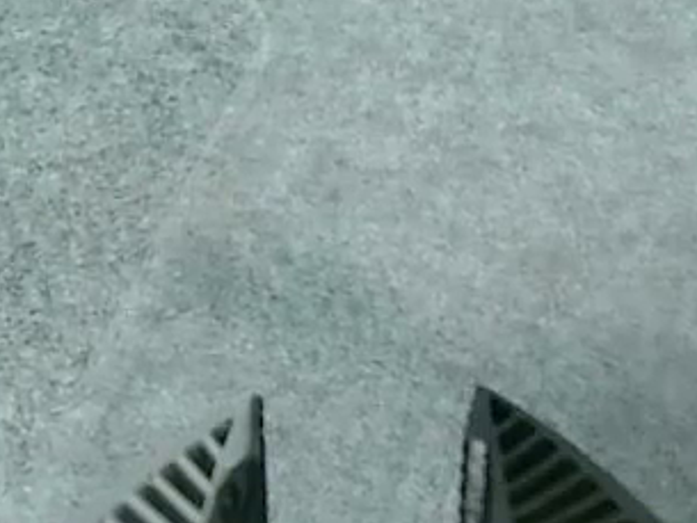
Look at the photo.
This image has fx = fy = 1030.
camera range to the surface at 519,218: 11.3 in.
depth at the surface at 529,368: 10.8 in.
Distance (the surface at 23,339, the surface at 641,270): 6.7 in.
